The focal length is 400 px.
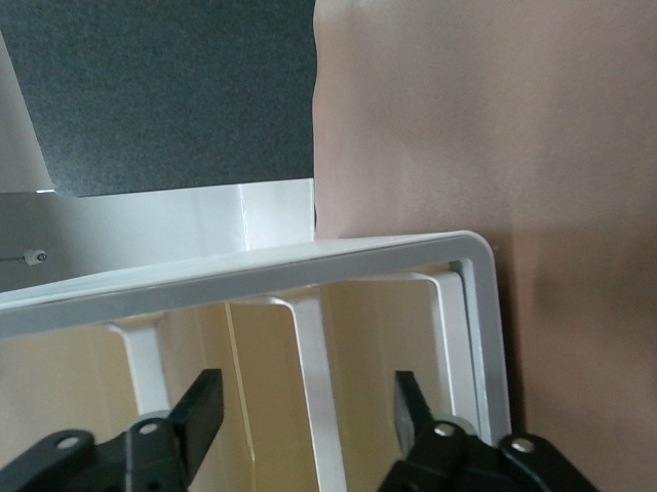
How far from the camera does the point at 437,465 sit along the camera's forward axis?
0.091 m

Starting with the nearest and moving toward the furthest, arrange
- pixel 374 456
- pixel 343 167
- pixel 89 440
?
1. pixel 89 440
2. pixel 374 456
3. pixel 343 167

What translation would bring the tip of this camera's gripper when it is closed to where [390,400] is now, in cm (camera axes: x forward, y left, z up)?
(10.4, -5.0, -3.9)

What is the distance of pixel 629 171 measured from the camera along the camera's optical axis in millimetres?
120

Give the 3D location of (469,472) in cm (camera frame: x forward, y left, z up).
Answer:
(10.3, -3.6, -5.8)

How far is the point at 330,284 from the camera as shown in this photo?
0.545 ft

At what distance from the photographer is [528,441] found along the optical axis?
104 mm

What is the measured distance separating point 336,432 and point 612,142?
0.491 ft

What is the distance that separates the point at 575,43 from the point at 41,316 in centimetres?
21.3

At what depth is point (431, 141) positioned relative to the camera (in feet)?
0.790

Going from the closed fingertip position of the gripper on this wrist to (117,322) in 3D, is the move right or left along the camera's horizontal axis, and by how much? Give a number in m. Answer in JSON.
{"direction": "left", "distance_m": 0.073}

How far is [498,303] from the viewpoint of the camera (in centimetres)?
18.2

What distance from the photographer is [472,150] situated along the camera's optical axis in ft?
0.656

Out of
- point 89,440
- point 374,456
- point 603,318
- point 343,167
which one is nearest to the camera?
point 89,440

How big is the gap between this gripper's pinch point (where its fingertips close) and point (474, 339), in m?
0.081

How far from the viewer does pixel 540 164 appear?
0.156 metres

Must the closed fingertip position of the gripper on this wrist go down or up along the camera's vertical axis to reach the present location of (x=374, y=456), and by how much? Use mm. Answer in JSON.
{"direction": "down", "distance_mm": 94}

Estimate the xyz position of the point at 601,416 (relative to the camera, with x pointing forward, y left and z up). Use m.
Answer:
(0.142, -0.097, -0.060)

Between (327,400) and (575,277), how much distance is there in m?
0.109

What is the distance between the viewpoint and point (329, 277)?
163 mm

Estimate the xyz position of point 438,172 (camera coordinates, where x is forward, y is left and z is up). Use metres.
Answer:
(0.237, -0.064, 0.046)

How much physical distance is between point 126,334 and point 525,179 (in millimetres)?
173

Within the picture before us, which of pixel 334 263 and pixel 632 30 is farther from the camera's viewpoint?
pixel 334 263

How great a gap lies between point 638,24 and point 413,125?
0.153 metres

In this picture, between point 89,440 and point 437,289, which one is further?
point 437,289

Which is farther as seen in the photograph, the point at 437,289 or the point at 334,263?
the point at 437,289

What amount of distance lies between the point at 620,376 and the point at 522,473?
0.209 feet
